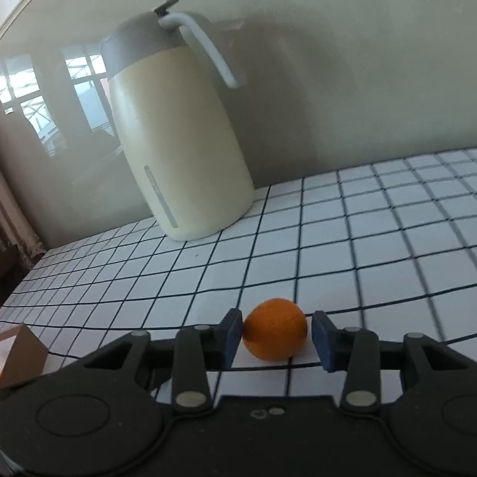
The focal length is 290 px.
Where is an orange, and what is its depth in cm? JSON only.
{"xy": [276, 327], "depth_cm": 13.2}
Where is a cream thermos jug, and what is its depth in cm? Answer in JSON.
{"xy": [177, 138], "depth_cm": 27.0}
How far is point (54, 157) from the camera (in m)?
0.435
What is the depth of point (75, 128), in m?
0.400
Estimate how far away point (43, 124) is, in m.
0.394
